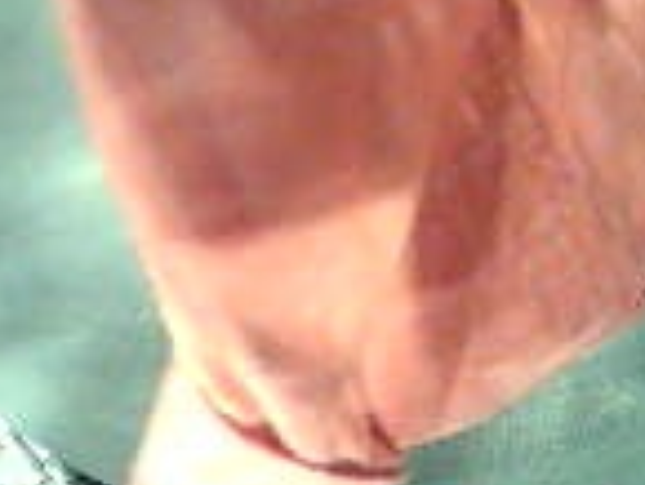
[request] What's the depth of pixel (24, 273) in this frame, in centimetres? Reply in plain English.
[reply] From where the picture was taken, pixel (24, 273) is about 17.4 centimetres away.
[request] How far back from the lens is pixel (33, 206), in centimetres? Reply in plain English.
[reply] In camera coordinates, pixel (33, 206) has a depth of 14.8 centimetres.
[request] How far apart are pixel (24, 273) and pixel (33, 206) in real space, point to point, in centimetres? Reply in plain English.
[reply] A string stretched from pixel (24, 273) to pixel (33, 206) would measure 6.4 centimetres.
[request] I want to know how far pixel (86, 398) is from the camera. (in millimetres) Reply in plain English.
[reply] Seen from the camera, pixel (86, 398) lies at a depth of 208 millimetres.
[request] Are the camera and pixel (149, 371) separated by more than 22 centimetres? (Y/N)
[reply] N.
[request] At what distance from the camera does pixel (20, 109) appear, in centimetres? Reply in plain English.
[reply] Pixel (20, 109) has a depth from the camera of 12.6 centimetres.
